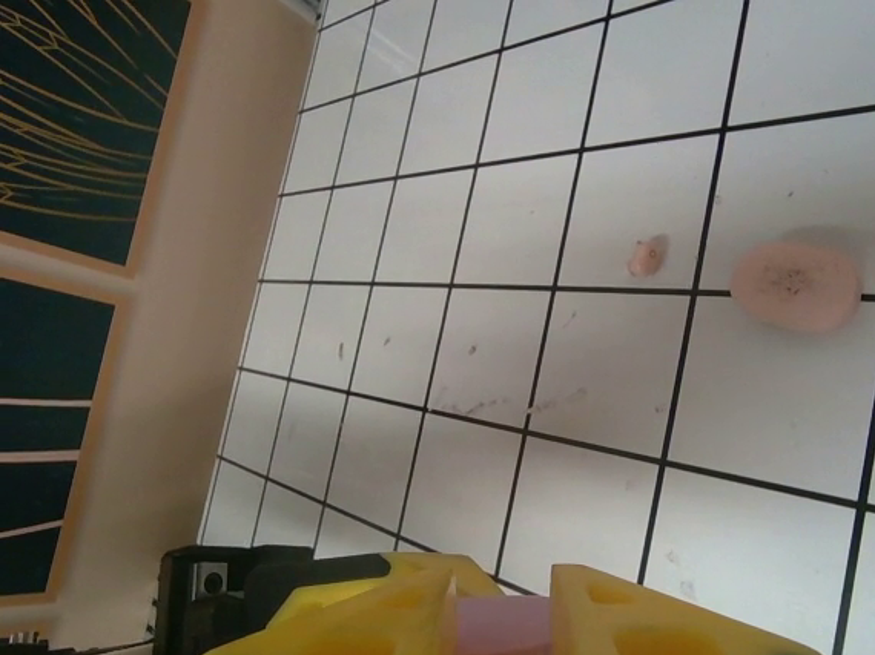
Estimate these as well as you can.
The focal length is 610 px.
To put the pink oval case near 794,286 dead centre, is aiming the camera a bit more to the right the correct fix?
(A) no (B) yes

B

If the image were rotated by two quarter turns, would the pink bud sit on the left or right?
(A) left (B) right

A

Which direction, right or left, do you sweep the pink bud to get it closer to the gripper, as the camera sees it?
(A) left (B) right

A

